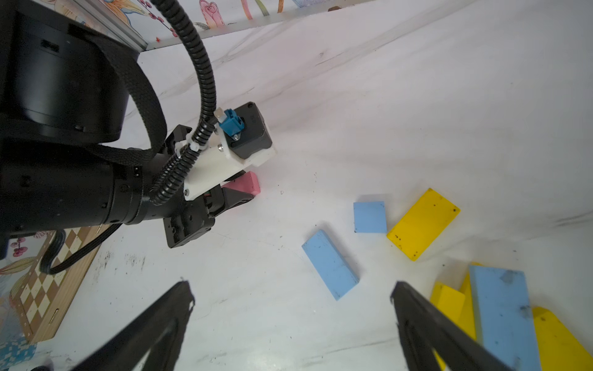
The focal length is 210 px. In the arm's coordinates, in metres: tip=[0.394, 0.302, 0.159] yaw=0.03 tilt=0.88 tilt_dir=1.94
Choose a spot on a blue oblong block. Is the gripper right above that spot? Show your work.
Blue oblong block: pixel (330, 264)
Going straight down, the gripper lands at: (339, 277)
Offset right in the picture ≈ -0.009 m
Offset up in the picture ≈ 0.011 m
Picture right, in the arm's axes = (cos(yaw), sin(yaw)) = (cos(0.03), sin(0.03)) = (1.000, 0.030)
Picture up, in the arm's axes = (-sin(yaw), cos(yaw)) = (-0.030, 1.000)
Move = offset right * picture right + offset up * picture up = -0.009 * (1.000, 0.030) + 0.011 * (-0.030, 1.000) = (-0.009, 0.011) m
Target = tip + move = (0.394, 0.302) + (-0.009, 0.011) = (0.385, 0.313) m
Length of the move = sqrt((-0.009)^2 + 0.011^2) = 0.014 m
Lined up (within 0.02 m)? 0.014 < 0.02, so yes
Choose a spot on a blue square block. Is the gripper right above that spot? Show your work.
Blue square block: pixel (370, 216)
Going straight down, the gripper lands at: (339, 277)
Offset right in the picture ≈ 0.036 m
Offset up in the picture ≈ 0.054 m
Picture right, in the arm's axes = (cos(yaw), sin(yaw)) = (cos(0.03), sin(0.03)) = (1.000, 0.030)
Picture up, in the arm's axes = (-sin(yaw), cos(yaw)) = (-0.030, 1.000)
Move = offset right * picture right + offset up * picture up = 0.036 * (1.000, 0.030) + 0.054 * (-0.030, 1.000) = (0.034, 0.055) m
Target = tip + move = (0.394, 0.302) + (0.034, 0.055) = (0.428, 0.357) m
Length of the move = sqrt(0.034^2 + 0.055^2) = 0.065 m
Lined up (within 0.02 m)? 0.065 >= 0.02, so no
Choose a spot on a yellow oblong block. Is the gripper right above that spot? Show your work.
Yellow oblong block: pixel (423, 223)
Going straight down, the gripper lands at: (339, 277)
Offset right in the picture ≈ 0.081 m
Offset up in the picture ≈ 0.045 m
Picture right, in the arm's axes = (cos(yaw), sin(yaw)) = (cos(0.03), sin(0.03)) = (1.000, 0.030)
Picture up, in the arm's axes = (-sin(yaw), cos(yaw)) = (-0.030, 1.000)
Move = offset right * picture right + offset up * picture up = 0.081 * (1.000, 0.030) + 0.045 * (-0.030, 1.000) = (0.080, 0.047) m
Target = tip + move = (0.394, 0.302) + (0.080, 0.047) = (0.474, 0.349) m
Length of the move = sqrt(0.080^2 + 0.047^2) = 0.093 m
Lined up (within 0.02 m)? 0.093 >= 0.02, so no
